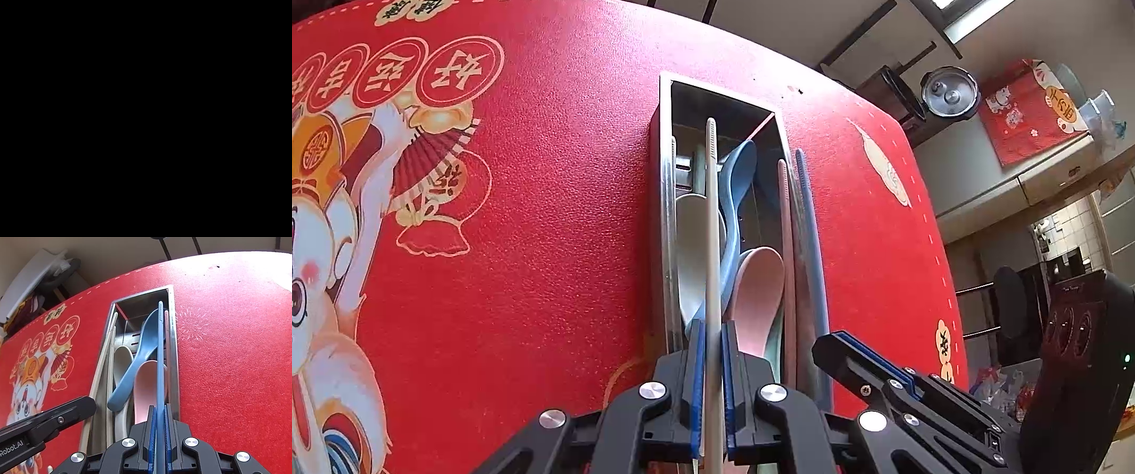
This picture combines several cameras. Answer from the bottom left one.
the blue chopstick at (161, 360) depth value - 0.140 m
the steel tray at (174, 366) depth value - 0.148 m
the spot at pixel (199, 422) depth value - 0.150 m
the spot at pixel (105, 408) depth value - 0.169 m
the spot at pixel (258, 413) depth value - 0.129 m
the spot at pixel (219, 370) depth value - 0.169 m
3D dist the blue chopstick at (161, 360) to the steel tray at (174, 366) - 0.016 m
